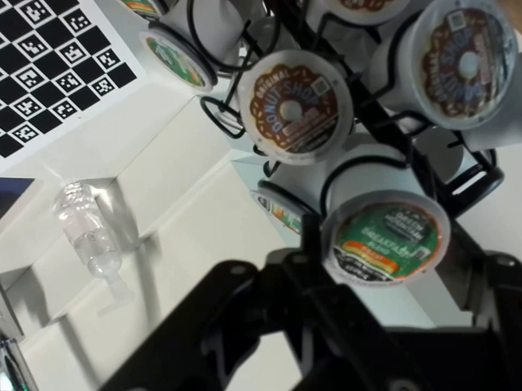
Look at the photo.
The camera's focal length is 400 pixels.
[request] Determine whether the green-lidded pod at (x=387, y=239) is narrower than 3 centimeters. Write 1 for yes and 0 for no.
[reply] 0
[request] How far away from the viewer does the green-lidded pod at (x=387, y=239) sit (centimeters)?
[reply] 14.3 centimeters from the camera.
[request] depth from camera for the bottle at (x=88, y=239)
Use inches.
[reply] Its depth is about 21.8 inches.
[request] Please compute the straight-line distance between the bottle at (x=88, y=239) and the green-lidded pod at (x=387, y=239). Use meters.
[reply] About 0.528 meters.
